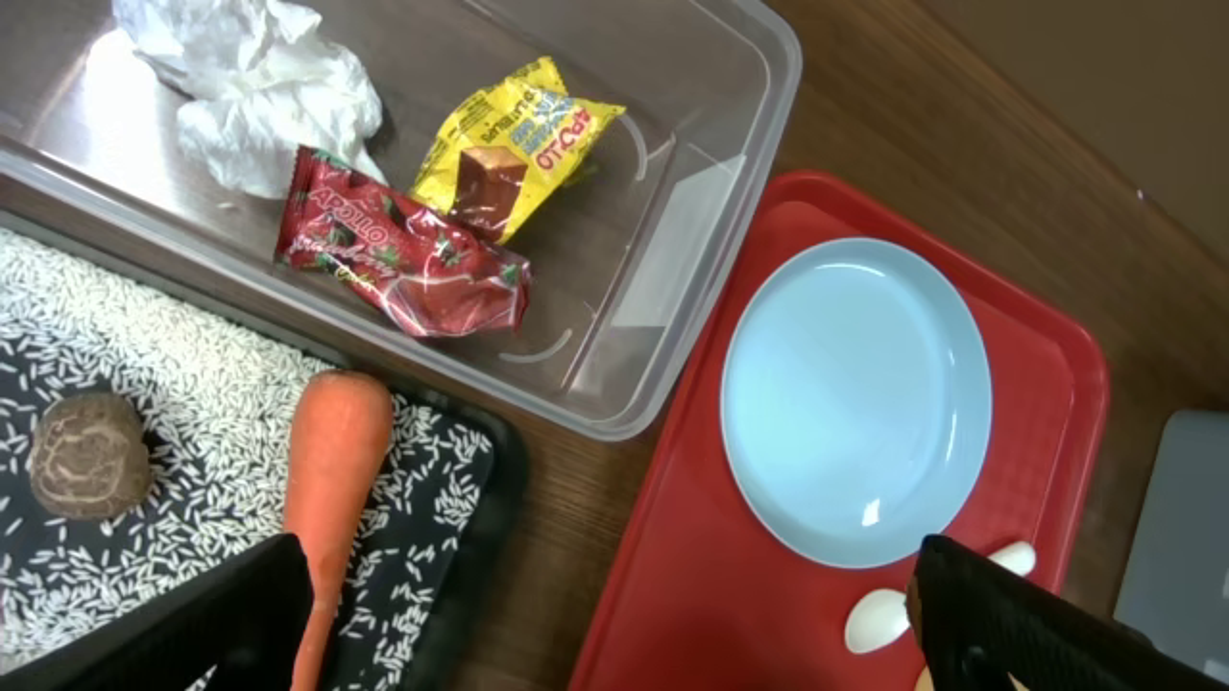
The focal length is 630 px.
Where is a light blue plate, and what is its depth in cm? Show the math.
Position in the image: (855, 382)
Endpoints: (855, 238), (855, 567)
Size in the image = 567 − 238 = 329 px
True size ≈ 18.8 cm
Depth = focal length × true size ÷ size in the image = 630 × 18.8 ÷ 329 = 36.0 cm
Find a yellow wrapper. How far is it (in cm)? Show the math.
Position in the image: (519, 135)
Endpoints: (452, 215), (562, 82)
Size in the image = √((562 − 452)² + (215 − 82)²) = 173 px
True size ≈ 8.2 cm
Depth = focal length × true size ÷ size in the image = 630 × 8.2 ÷ 173 = 29.9 cm
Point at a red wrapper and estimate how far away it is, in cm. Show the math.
Position in the image: (442, 279)
Endpoints: (289, 202), (516, 322)
Size in the image = √((516 − 289)² + (322 − 202)²) = 257 px
True size ≈ 10.4 cm
Depth = focal length × true size ÷ size in the image = 630 × 10.4 ÷ 257 = 25.5 cm
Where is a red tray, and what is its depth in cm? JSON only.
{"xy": [719, 617], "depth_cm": 33.8}
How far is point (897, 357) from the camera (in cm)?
37.8
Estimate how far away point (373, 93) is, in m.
0.27
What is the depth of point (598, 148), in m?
0.33
